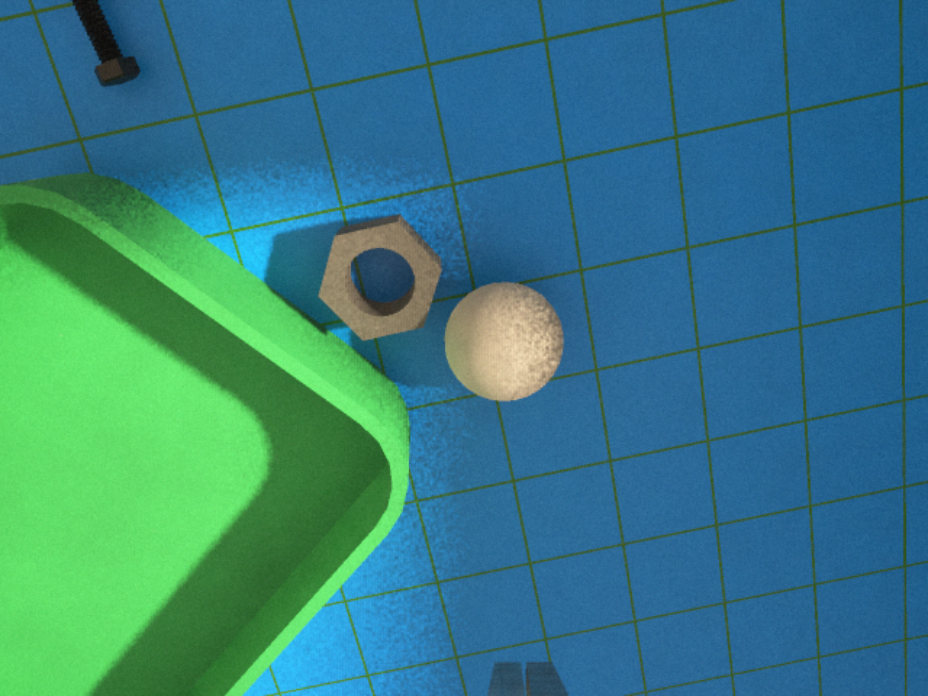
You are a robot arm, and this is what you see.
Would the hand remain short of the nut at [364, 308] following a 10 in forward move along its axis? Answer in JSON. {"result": false}
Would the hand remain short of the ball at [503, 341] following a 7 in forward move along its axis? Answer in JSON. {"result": false}
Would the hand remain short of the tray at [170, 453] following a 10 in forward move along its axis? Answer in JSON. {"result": false}
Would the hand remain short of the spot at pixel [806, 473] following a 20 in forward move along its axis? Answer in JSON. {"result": false}
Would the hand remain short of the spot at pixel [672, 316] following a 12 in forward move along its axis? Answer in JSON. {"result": false}
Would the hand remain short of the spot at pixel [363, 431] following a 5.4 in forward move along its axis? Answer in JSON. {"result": true}
